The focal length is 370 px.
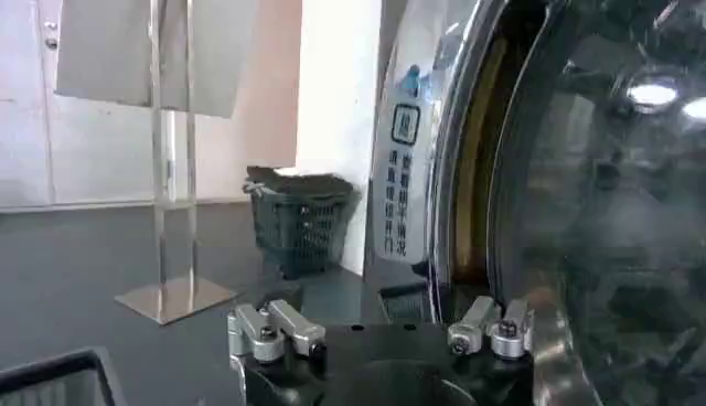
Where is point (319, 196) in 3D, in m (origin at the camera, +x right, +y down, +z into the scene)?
(-0.157, -0.054, 1.508)

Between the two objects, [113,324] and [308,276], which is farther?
[308,276]

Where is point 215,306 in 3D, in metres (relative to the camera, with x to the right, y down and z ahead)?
(-0.490, 0.331, 1.258)

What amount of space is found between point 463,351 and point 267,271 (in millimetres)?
1567

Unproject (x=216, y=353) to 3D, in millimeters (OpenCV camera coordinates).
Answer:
(-383, 390, 990)

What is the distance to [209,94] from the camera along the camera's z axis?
1.292 metres

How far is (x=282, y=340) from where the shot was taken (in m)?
0.142

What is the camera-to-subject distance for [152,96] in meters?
1.140

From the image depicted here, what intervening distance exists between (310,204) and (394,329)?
1.365m

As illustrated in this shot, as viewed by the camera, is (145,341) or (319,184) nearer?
(145,341)

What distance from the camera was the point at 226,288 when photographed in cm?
141.8

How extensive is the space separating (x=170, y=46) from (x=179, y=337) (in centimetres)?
90.1

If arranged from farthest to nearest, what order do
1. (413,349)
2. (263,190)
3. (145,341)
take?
(263,190)
(145,341)
(413,349)

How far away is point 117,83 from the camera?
1074 mm

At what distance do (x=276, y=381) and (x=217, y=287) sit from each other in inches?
54.23

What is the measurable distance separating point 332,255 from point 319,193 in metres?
0.313

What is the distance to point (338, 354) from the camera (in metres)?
0.141

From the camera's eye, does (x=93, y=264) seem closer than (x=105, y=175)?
Yes

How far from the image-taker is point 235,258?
176.4 cm

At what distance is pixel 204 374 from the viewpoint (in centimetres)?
89.9

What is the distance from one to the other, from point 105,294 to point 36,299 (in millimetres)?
193

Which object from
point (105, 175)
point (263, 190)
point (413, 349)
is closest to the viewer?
point (413, 349)

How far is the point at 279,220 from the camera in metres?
1.493
